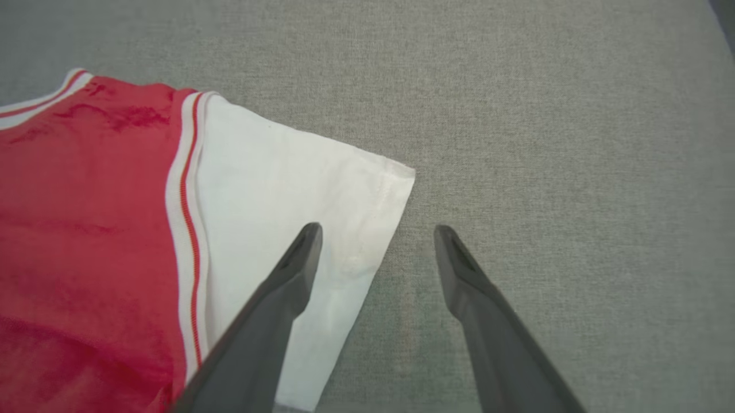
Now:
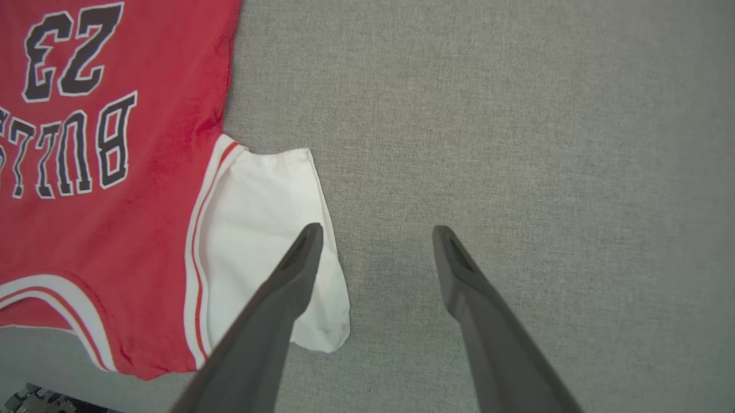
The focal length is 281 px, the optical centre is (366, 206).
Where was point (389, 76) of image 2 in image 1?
[398, 147]
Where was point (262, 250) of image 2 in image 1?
hidden
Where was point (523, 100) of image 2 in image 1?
[557, 165]
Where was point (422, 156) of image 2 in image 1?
hidden
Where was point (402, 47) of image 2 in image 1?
[410, 113]
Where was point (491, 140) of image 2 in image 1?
[530, 215]
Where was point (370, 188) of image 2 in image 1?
[391, 289]
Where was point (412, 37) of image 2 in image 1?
[420, 101]
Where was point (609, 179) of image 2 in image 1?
[665, 248]
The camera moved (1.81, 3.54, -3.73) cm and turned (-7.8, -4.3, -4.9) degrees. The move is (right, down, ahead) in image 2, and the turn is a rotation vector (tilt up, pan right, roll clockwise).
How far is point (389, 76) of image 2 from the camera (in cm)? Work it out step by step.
Match in image 1: (398, 147)
Lens distortion: small
Without the rotation = (398, 147) rotated by (7.8, 4.3, 4.9) degrees = (428, 109)
Disparity in x = 428 − 389 = 39 px
Pixels from centre = 428 − 366 = 62 px
Depth = (focal length × move right − pixels from centre × move ahead) / disparity = (281 × 1.81 − 62 × (-3.73)) / 39 = (508.61 − (-231.26)) / 39 = 739.87 / 39 = 19.0 cm
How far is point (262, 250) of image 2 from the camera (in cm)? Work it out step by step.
Match in image 1: hidden, so can't triangulate
Depth ≈ 17.8 cm
